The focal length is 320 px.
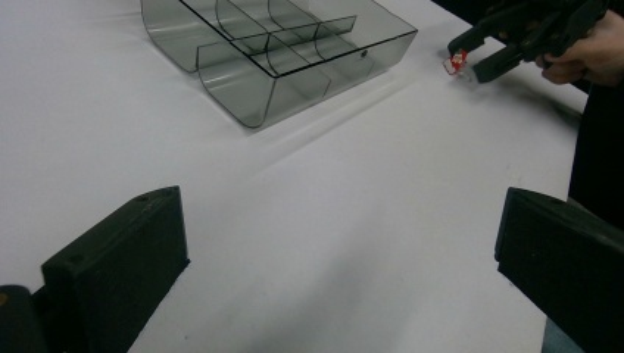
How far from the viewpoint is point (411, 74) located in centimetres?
32.7

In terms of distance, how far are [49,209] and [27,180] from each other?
19 mm

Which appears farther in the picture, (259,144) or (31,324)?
(259,144)

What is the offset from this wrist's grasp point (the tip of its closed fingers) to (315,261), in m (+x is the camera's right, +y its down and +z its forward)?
(-0.008, 0.035, 0.046)

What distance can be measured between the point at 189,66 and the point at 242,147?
0.070 m

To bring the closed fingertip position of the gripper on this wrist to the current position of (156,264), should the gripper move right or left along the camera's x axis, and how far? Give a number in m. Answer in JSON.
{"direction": "left", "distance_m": 0.045}

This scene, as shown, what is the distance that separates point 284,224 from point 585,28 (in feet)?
1.096

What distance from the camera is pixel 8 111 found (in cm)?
15.6

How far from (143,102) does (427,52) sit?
0.322 metres

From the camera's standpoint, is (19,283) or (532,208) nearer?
(532,208)

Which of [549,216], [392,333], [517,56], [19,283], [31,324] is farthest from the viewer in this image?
[517,56]

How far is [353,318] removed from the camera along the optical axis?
0.486 feet

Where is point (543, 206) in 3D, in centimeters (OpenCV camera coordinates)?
(5.6, 0.7, 7.6)

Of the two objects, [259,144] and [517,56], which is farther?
[517,56]

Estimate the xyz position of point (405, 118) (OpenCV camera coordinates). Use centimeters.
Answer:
(7.9, -5.0, 27.1)

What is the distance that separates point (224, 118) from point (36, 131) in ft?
0.305

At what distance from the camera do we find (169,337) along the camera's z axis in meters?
0.120

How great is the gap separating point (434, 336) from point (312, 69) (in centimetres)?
15.7

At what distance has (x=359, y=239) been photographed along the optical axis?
177 millimetres

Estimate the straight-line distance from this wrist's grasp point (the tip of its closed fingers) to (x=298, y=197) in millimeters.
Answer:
70

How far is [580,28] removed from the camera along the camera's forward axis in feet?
0.954

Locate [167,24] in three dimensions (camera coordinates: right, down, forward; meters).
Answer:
(-0.092, -0.096, 0.200)

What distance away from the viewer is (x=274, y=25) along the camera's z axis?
0.965ft

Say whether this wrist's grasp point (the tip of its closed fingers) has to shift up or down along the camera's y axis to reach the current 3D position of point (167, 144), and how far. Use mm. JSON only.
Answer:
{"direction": "up", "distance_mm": 25}

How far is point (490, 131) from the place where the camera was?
0.306 meters

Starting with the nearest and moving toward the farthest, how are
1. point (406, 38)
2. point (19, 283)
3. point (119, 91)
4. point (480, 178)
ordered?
point (19, 283) < point (119, 91) < point (480, 178) < point (406, 38)

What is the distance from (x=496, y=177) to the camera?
0.854ft
